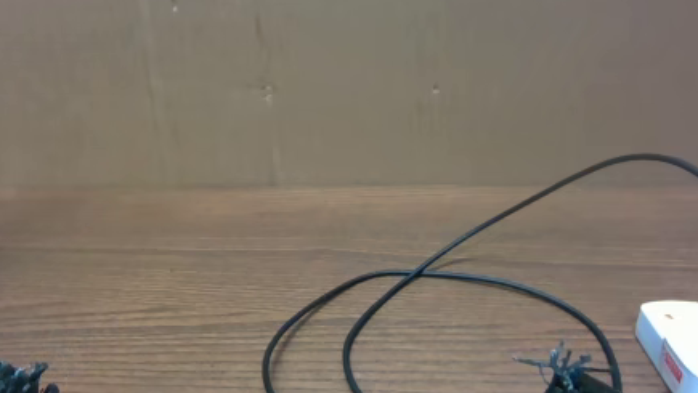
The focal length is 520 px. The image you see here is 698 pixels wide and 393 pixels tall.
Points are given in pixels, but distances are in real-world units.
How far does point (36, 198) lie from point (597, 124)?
2.289 feet

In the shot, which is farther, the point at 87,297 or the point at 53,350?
the point at 87,297

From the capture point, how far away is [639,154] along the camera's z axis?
0.599 metres

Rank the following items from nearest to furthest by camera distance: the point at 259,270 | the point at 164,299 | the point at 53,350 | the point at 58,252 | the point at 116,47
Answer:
the point at 53,350 → the point at 164,299 → the point at 259,270 → the point at 58,252 → the point at 116,47

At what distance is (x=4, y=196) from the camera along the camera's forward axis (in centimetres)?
67.3

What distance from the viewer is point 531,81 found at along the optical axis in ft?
1.911

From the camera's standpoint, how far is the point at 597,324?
39.8 centimetres

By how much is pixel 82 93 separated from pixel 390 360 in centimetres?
52.1

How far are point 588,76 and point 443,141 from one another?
161 mm

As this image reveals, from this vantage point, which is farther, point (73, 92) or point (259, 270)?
point (73, 92)

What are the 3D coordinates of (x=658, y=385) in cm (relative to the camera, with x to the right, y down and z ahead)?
(19.1, 11.8, 34.2)

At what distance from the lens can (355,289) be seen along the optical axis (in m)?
0.446

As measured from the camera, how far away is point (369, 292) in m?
0.441

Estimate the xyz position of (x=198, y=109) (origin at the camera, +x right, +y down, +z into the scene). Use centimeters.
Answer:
(-18.8, -10.7, 63.1)

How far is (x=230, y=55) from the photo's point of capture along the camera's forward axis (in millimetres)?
601

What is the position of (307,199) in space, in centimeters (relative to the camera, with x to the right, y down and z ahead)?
(-5.1, 0.4, 61.4)

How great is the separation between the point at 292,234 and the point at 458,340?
0.705ft

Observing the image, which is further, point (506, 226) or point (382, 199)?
point (382, 199)

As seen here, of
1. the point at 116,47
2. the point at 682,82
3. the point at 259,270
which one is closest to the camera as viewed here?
the point at 259,270

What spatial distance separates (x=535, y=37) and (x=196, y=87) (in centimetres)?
38.3

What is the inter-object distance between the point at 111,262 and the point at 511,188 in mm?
443

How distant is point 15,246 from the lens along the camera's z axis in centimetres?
54.0

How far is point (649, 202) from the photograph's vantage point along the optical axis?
570 millimetres
